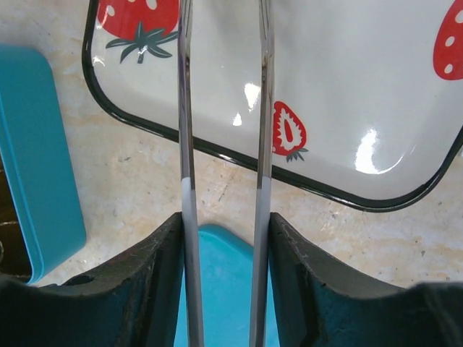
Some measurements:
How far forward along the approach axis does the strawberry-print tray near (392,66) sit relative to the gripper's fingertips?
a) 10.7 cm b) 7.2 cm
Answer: a
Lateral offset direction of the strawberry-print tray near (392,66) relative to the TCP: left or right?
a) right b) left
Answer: a
